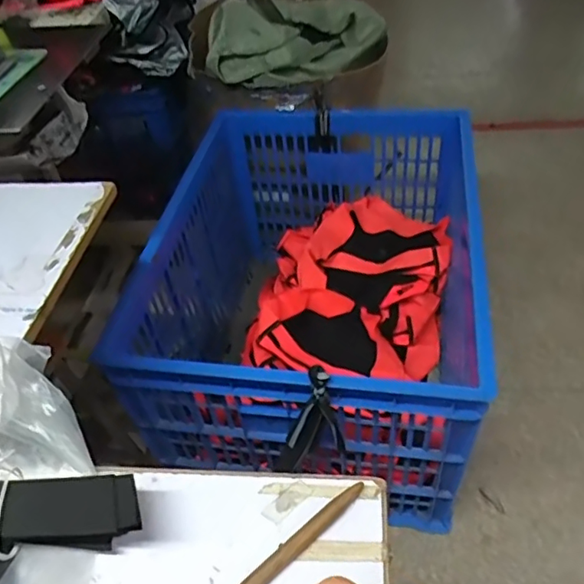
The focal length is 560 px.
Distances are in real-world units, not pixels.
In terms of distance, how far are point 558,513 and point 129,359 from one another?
0.892 meters

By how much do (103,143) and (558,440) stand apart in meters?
1.419

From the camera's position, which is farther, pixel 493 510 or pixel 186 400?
pixel 493 510

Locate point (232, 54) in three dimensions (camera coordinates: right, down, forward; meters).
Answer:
(-0.144, -0.576, 1.362)

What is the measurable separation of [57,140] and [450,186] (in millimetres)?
873

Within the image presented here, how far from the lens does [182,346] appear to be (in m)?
1.221

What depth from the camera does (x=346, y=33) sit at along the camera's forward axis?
59.68 inches

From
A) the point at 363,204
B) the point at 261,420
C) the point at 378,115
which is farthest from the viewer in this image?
the point at 363,204

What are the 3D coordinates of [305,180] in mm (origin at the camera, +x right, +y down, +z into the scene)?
(36, -295, 1490)

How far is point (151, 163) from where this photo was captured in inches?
65.77

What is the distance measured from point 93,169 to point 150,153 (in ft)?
0.621

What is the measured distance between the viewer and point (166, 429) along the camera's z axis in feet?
3.343

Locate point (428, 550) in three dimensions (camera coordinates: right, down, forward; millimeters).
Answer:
(269, 511, 1111)

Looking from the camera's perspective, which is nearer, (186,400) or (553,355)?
(186,400)

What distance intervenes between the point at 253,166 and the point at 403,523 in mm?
923

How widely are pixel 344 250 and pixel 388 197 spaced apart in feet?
0.908

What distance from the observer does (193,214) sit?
48.44 inches

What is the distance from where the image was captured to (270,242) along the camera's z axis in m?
1.649

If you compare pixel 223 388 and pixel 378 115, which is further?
pixel 378 115

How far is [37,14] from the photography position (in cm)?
130.3

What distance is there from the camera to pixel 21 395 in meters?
0.443

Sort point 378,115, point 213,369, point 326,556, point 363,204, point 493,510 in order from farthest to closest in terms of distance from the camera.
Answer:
point 363,204 > point 378,115 > point 493,510 > point 213,369 > point 326,556

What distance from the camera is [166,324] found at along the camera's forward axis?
44.73 inches
